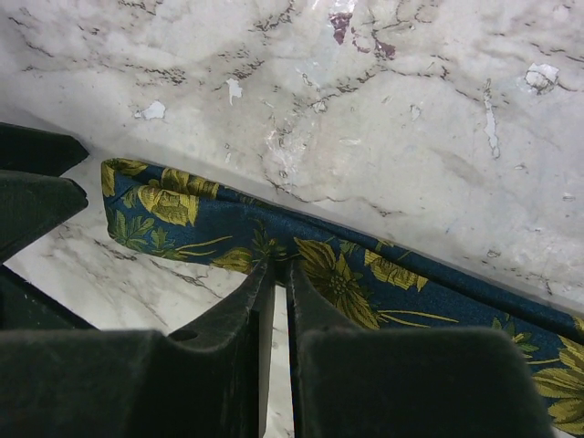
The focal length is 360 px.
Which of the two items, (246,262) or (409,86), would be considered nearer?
(409,86)

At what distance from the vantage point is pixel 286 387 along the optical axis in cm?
18.2

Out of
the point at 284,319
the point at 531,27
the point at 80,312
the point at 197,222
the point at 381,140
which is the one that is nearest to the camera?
the point at 531,27

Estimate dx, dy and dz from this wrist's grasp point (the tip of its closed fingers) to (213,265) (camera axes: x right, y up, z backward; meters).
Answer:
(-0.030, 0.000, -0.009)

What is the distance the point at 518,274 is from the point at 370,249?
51 millimetres

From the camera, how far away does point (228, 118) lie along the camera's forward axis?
5.64 inches

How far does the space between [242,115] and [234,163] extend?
0.020 meters

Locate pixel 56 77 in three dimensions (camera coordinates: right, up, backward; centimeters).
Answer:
(-11.5, 7.0, -17.0)

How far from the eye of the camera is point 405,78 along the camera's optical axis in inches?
4.50

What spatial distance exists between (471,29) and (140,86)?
12.9cm

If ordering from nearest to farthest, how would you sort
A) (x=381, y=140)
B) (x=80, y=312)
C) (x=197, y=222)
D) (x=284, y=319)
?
(x=381, y=140)
(x=197, y=222)
(x=284, y=319)
(x=80, y=312)

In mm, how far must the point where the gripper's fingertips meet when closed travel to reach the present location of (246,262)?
15

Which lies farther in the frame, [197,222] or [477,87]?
[197,222]

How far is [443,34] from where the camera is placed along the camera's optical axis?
0.107 meters

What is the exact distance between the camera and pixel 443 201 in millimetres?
123

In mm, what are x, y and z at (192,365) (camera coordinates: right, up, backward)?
(-13, -18, -45)

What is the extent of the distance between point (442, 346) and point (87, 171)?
0.649 ft

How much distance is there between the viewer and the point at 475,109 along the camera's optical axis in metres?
0.110

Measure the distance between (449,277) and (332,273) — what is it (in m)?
0.041

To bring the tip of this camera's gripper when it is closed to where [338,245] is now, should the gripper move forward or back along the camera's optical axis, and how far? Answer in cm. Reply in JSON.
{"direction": "back", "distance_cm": 1.8}

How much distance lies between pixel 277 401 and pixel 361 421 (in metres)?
0.179

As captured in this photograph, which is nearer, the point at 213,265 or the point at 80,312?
the point at 213,265

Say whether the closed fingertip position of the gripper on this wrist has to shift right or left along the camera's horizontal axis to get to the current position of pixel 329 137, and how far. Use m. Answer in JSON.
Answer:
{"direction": "right", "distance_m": 0.019}

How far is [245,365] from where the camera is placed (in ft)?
0.282

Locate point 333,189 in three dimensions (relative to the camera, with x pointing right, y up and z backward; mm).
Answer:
(15, 12, -136)

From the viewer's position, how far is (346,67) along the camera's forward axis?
120 millimetres

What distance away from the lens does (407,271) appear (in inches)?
4.83
